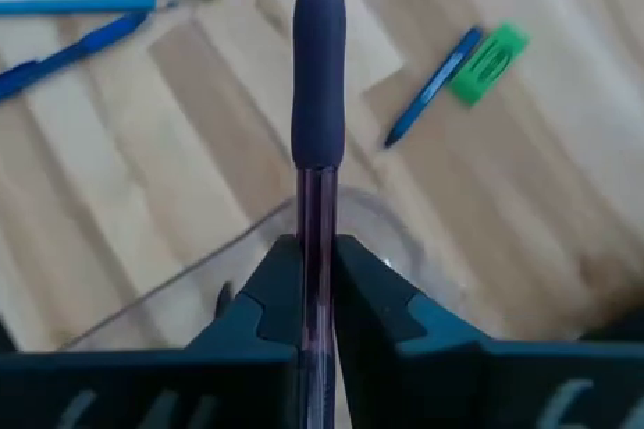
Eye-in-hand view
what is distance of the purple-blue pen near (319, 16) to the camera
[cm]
9.3
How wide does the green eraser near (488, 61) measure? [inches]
0.8
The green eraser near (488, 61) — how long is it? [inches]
2.0
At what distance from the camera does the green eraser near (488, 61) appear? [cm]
26.3
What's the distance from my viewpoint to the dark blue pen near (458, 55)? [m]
0.267
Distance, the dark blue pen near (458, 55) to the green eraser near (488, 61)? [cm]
1.8
